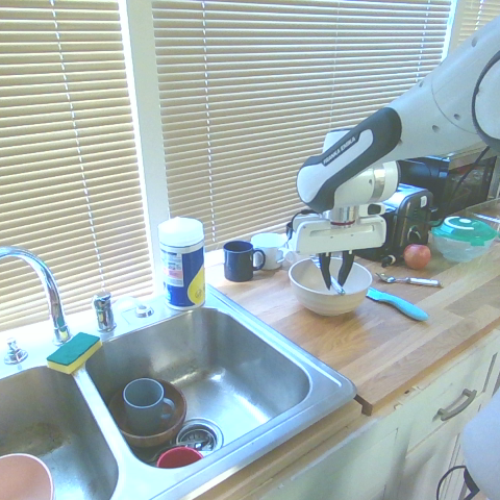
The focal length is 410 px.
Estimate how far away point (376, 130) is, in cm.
55.1
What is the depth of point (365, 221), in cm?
84.4
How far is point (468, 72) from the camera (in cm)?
43.9
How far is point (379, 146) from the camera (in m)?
0.552
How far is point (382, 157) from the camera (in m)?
0.569
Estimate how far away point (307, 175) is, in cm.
70.3
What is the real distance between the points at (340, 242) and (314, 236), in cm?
5.9
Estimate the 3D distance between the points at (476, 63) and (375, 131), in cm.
13.9
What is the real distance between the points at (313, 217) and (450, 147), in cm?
35.1
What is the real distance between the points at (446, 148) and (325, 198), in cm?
19.9
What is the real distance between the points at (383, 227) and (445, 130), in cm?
38.5
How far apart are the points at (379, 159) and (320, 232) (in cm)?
29.9
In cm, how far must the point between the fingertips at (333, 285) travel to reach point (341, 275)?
2.9
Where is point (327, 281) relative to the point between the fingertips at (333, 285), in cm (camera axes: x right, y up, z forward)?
-2.0, 1.1, -1.8
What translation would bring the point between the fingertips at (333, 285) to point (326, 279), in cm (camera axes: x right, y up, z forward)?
-2.3, 1.6, -2.0
